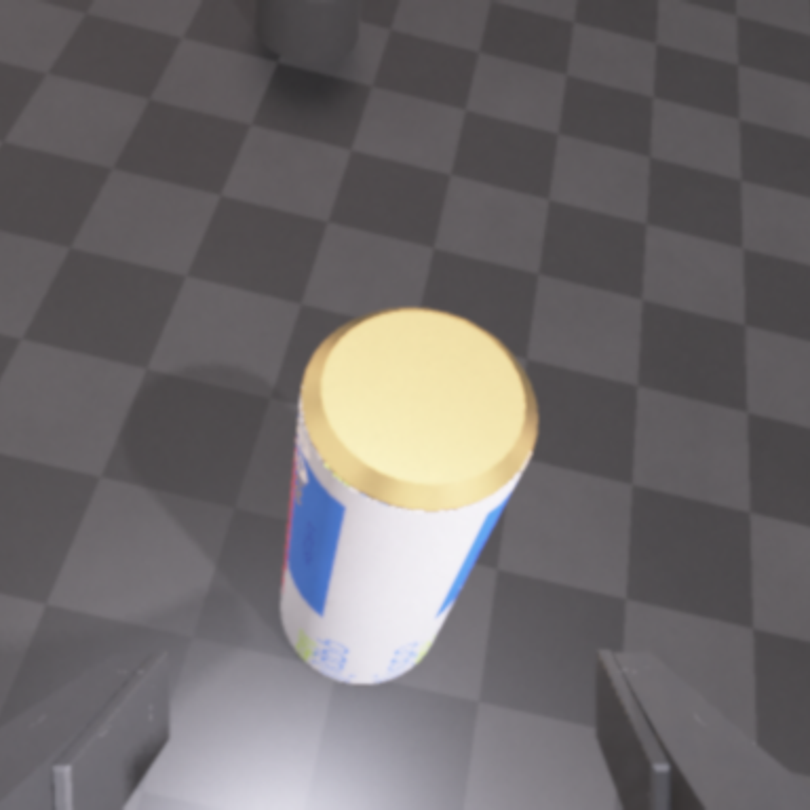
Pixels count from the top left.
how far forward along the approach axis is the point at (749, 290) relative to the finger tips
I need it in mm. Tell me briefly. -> Roughly 291 millimetres.
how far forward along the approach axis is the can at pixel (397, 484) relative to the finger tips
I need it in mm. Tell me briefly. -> Roughly 47 millimetres.
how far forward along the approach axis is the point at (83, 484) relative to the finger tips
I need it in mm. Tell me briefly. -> Roughly 175 millimetres.
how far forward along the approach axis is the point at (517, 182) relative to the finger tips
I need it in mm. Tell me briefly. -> Roughly 306 millimetres.
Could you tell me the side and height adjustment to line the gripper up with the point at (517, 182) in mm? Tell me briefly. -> About 45 millimetres to the right and 125 millimetres up.
